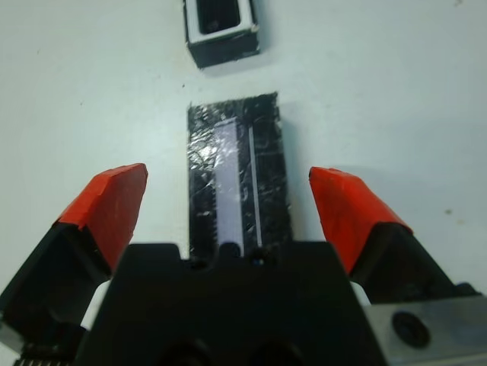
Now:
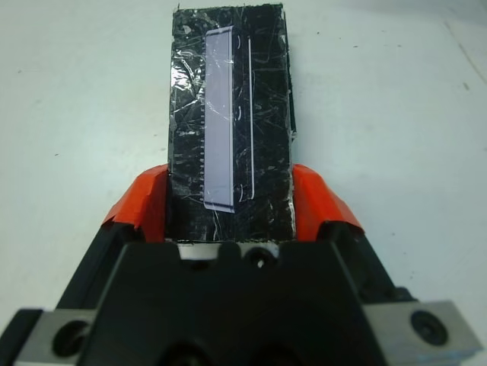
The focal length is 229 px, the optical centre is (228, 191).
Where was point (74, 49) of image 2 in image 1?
[75, 13]
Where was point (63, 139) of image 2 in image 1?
[84, 87]
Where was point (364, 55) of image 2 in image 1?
out of view
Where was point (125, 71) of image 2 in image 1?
[118, 19]
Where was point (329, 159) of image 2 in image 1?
[301, 46]
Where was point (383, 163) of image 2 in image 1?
[353, 37]
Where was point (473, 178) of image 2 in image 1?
[447, 32]
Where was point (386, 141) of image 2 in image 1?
[356, 16]
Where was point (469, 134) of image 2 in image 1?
out of view
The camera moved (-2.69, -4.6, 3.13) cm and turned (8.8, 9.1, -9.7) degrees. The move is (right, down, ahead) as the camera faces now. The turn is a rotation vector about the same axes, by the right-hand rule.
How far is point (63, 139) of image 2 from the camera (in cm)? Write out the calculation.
In image 1: (84, 87)
Lens distortion: small
With the camera's turn undone = (84, 87) rotated by (-8.8, -9.1, 9.7) degrees = (58, 92)
Disparity in y = 92 - 139 = -47 px
Pixels from centre = 92 - 191 = -99 px
Depth = (focal length * move down - pixels from centre * move ahead) / disparity = (229 * (-4.6) - (-99) * 3.13) / (-47) = (-1053.4 - (-309.87)) / (-47) = -743.53 / (-47) = 15.8 cm
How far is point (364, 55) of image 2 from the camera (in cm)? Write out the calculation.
In image 1: out of view, so can't triangulate
Estimated depth: about 17.9 cm
